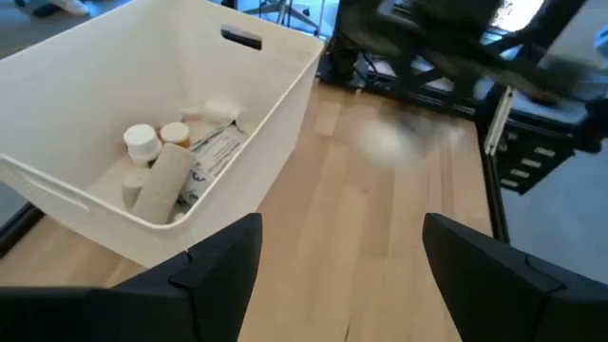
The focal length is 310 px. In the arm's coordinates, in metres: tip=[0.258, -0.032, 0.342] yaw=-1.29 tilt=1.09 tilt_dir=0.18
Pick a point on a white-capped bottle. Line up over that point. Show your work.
White-capped bottle: at (143, 142)
Spot straight below the gripper: below the image
Offset right in the image ≈ -0.207 m
Offset up in the image ≈ 0.276 m
Image right, in the arm's axes = (cos(yaw), sin(yaw)) = (cos(-1.29), sin(-1.29)) = (0.277, -0.961)
Image up, in the arm's axes = (-sin(yaw), cos(yaw)) = (0.961, 0.277)
Move = offset right × image right + offset up × image up = -0.207 × (0.277, -0.961) + 0.276 × (0.961, 0.277) = (0.208, 0.275) m
New position = tip + move = (0.258, -0.032) + (0.208, 0.275) = (0.466, 0.243) m
Length of the move = √(0.208² + 0.275²) = 0.345 m
Already lined up (within 0.02 m)? 0.345 ≥ 0.02, so no
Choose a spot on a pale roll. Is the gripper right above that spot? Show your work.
Pale roll: at (159, 183)
Spot straight below the gripper: below the image
Offset right in the image ≈ -0.172 m
Offset up in the image ≈ 0.220 m
Image right, in the arm's axes = (cos(yaw), sin(yaw)) = (cos(-1.29), sin(-1.29)) = (0.277, -0.961)
Image up, in the arm's axes = (-sin(yaw), cos(yaw)) = (0.961, 0.277)
Move = offset right × image right + offset up × image up = -0.172 × (0.277, -0.961) + 0.220 × (0.961, 0.277) = (0.164, 0.226) m
New position = tip + move = (0.258, -0.032) + (0.164, 0.226) = (0.422, 0.194) m
Length of the move = √(0.164² + 0.226²) = 0.279 m
Lined up (within 0.02 m)? 0.279 ≥ 0.02, so no
